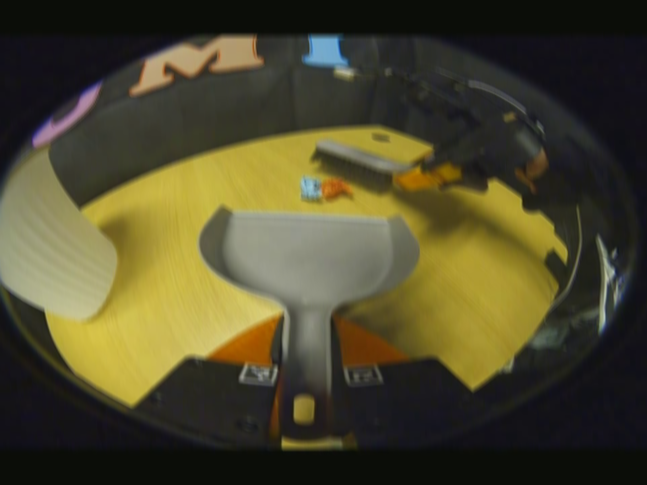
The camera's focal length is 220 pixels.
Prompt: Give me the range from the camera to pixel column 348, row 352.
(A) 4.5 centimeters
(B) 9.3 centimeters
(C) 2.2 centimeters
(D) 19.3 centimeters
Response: B

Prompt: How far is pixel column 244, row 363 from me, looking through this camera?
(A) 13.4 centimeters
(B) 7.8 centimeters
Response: B

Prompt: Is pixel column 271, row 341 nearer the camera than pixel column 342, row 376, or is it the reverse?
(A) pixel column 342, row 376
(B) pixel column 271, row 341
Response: A

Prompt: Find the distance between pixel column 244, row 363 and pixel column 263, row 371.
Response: 1.6 centimeters

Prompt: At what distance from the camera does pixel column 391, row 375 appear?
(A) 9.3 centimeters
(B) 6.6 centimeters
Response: B

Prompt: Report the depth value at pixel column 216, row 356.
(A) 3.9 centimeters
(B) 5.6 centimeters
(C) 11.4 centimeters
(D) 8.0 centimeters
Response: D

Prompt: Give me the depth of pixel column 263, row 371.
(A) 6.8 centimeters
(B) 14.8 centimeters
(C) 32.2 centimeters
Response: A

